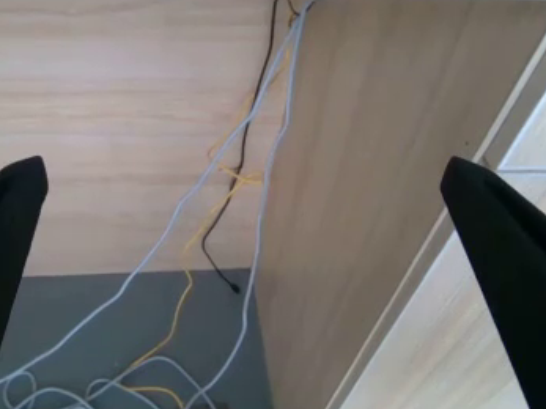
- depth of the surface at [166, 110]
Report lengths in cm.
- It's 88.3cm away.
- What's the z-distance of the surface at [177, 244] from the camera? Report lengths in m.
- I'd say 1.142m.
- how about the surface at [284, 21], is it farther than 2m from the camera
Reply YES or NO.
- NO.
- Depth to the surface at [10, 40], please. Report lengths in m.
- Looks like 0.745m.
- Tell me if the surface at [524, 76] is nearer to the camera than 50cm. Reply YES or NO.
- YES.
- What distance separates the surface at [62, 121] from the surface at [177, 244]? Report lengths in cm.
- Estimated: 38.9cm.
